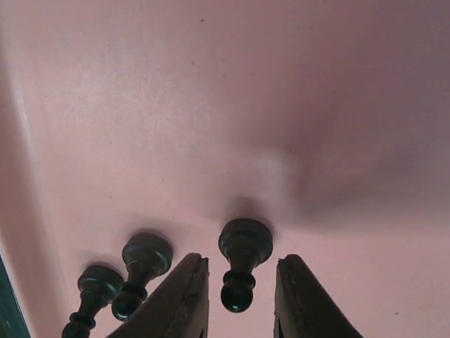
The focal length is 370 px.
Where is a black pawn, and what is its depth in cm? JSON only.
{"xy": [244, 241], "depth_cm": 10.3}
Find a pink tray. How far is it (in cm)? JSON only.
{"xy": [333, 76], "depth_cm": 8.0}
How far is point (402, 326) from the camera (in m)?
0.12
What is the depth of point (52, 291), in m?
0.13
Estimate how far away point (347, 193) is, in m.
0.10
